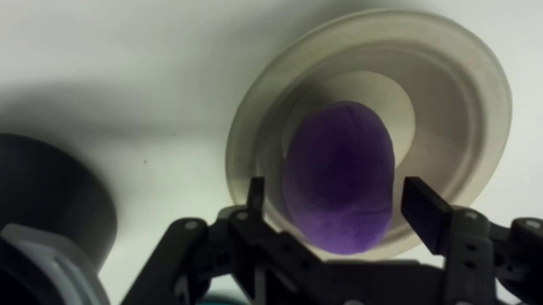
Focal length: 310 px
How far is the point at (43, 150) from me, looking through this camera (inches)? Leave out the unit. -> 7.1
Estimate the distance from the camera to the bowl at (494, 101). Use inches. Leave out the unit. -> 6.3
Say the depth of the point at (48, 118). Use inches. Leave out the unit. -> 7.1
